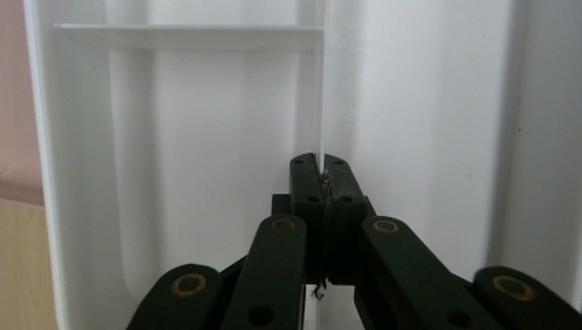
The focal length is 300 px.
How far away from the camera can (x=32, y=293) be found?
317mm

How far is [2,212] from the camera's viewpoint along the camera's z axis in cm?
30.1

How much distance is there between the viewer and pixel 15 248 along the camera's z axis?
0.308m

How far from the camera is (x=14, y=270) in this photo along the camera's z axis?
31.3cm

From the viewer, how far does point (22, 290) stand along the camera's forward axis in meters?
0.316
